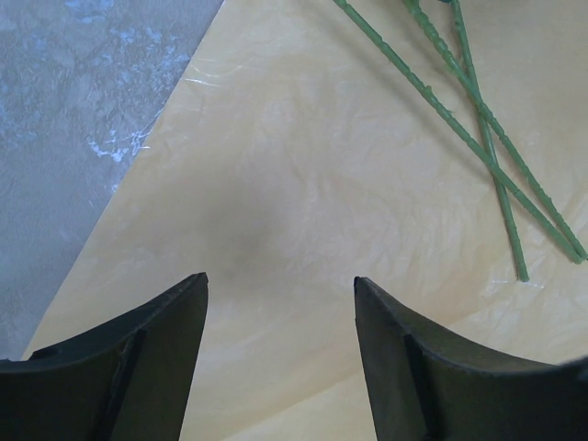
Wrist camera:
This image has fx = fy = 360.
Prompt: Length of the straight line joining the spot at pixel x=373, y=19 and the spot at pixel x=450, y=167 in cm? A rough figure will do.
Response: Approx. 10 centimetres

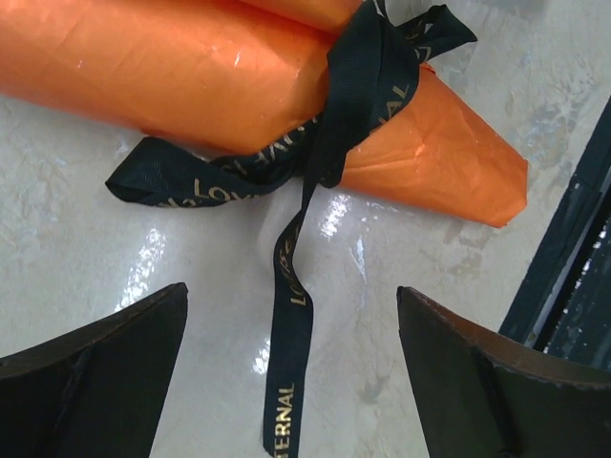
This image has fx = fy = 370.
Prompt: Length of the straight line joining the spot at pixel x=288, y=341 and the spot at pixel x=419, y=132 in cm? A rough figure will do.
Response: Approx. 14 centimetres

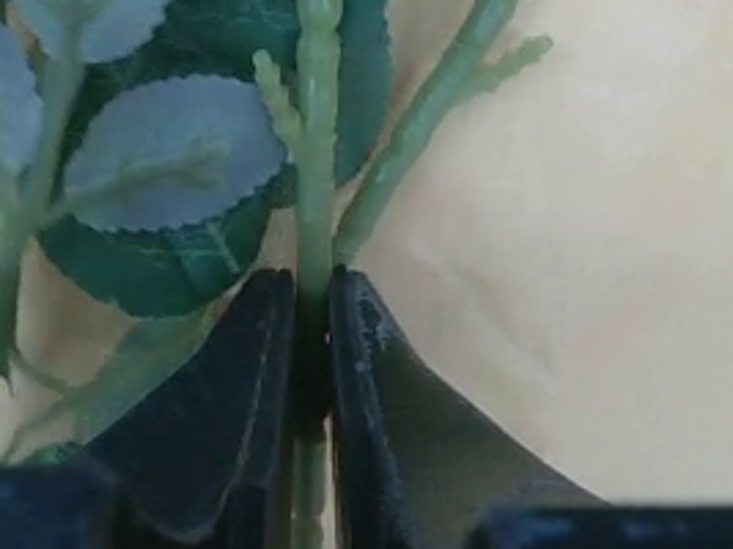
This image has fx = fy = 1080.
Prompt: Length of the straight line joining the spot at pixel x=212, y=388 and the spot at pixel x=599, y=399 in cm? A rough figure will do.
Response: Approx. 9 centimetres

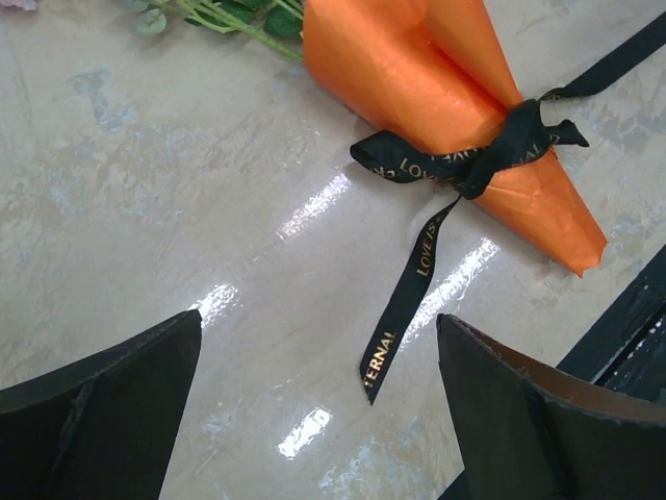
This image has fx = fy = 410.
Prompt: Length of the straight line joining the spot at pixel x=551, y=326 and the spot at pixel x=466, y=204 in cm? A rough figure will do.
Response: Approx. 13 centimetres

